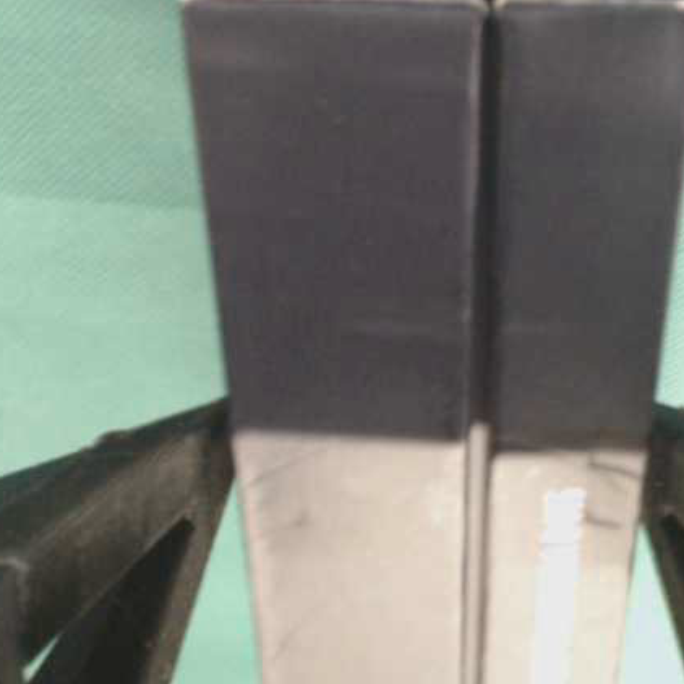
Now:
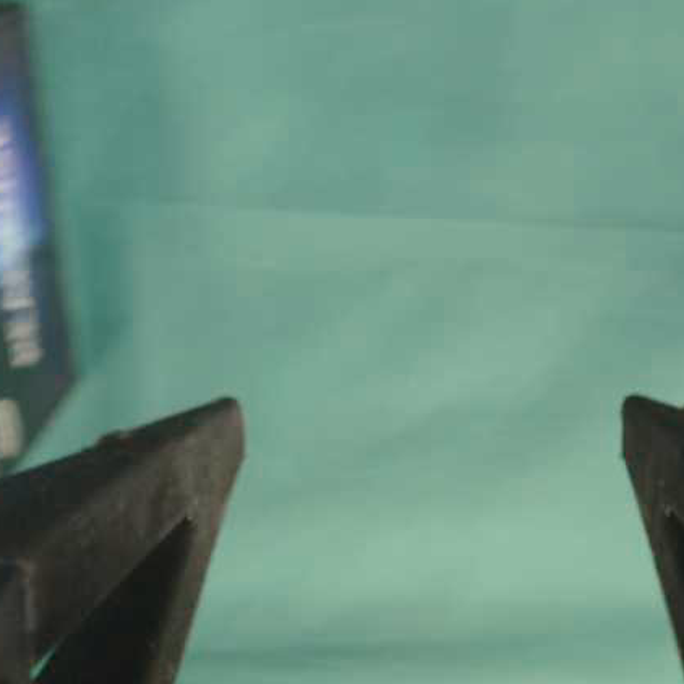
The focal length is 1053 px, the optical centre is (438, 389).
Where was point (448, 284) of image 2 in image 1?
out of view
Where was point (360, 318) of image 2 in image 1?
out of view
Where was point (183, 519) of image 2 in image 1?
on the gripper
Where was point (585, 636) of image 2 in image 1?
out of view
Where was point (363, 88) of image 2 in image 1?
out of view
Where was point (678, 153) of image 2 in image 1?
out of view
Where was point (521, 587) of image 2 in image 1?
out of view
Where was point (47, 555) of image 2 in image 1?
on the gripper
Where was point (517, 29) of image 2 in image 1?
out of view
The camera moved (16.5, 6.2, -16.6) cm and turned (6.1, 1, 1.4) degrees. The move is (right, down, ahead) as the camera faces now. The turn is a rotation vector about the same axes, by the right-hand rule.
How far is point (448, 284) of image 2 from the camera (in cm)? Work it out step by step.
Same point in image 1: out of view, so can't triangulate
Estimated depth ≈ 39.6 cm
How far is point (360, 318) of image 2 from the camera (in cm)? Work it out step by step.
Same point in image 1: out of view, so can't triangulate
Estimated depth ≈ 40.2 cm
